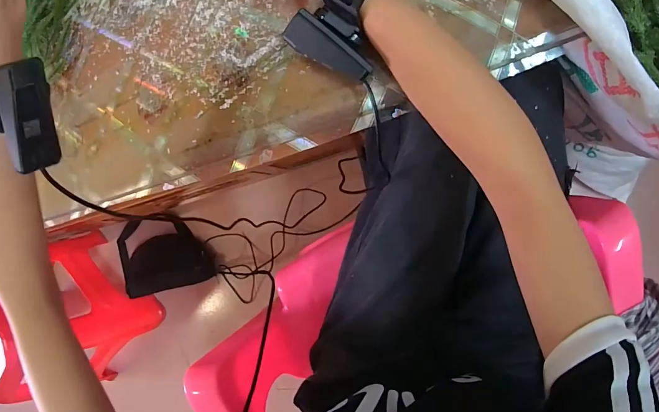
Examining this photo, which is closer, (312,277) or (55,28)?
(55,28)

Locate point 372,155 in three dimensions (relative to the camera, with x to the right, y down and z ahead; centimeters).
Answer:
(5.4, -6.1, 47.1)

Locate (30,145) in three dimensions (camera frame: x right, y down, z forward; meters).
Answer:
(-0.173, -0.030, 0.171)

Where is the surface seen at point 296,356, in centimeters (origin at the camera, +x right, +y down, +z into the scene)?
(-3.8, 22.7, 54.3)

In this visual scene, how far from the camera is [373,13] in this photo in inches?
9.28

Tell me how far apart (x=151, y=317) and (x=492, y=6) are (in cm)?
99.3

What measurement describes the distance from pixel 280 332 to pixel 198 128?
1.080ft

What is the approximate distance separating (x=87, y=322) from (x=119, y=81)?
68.4 centimetres

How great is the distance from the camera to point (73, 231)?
0.910m

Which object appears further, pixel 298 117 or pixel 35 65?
pixel 298 117

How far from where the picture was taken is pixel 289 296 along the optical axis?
541 mm

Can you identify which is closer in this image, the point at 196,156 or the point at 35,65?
the point at 35,65

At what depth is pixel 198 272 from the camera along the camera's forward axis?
34.58 inches

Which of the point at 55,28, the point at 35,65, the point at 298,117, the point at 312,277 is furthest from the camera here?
the point at 312,277

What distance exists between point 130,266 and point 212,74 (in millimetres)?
808

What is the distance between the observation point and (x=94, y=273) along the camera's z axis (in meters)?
0.846

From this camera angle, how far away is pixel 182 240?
909mm

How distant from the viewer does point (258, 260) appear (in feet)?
2.805

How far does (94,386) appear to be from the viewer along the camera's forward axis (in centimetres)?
21.1

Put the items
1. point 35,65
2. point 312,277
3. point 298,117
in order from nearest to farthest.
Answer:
point 35,65 < point 298,117 < point 312,277

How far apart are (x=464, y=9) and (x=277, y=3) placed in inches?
6.51

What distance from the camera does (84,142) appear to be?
356 mm

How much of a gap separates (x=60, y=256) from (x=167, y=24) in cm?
80.0
